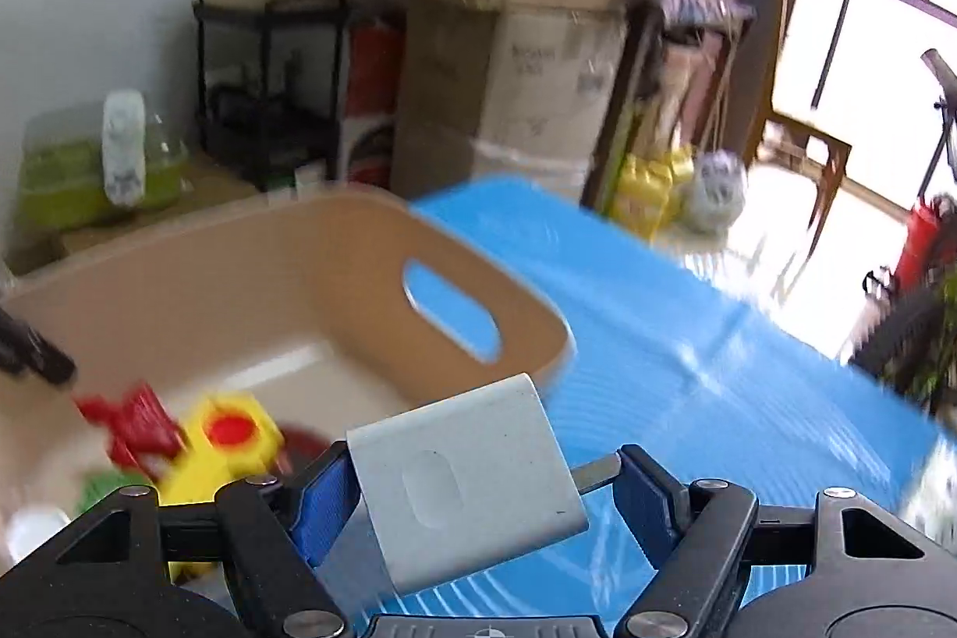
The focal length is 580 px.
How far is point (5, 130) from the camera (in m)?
0.819
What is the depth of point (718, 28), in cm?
150.3
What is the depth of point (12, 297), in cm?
22.4
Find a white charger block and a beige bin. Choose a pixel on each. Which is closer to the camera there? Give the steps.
White charger block: at (468, 484), depth ≈ 12.0 cm
Beige bin: at (281, 301), depth ≈ 37.0 cm
Depths: 12.0 < 37.0
Closer to the camera: white charger block
